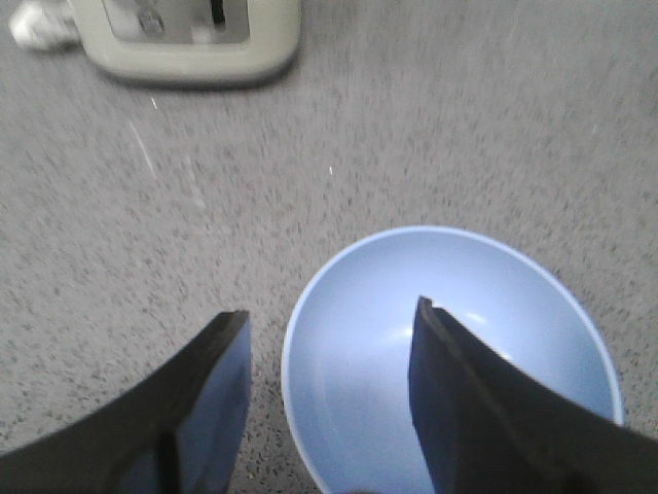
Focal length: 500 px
- The blue bowl seen at [360, 339]: more than 60 cm from the lens or not? (yes/no)
- no
- What depth would a depth sensor at the camera report for point [111, 464]? (Unit: cm)
- about 6.2 cm
- Given point [626, 108] and point [452, 462], return the one farther from the camera.
- point [626, 108]
- If you measured straight from point [281, 240] to the blue bowl seen at [360, 339] with a ruler, what would you get? (Unit: cm)
- about 7.7 cm
- Which is at a greater distance from the camera, point [288, 356] or point [317, 259]?
- point [317, 259]
- Depth of point [546, 472] from the viewer? (Unit: cm)
- about 6.4 cm
- Along the viewing direction, how far away is point [281, 240]? (Unit: cm)
- about 29.6 cm
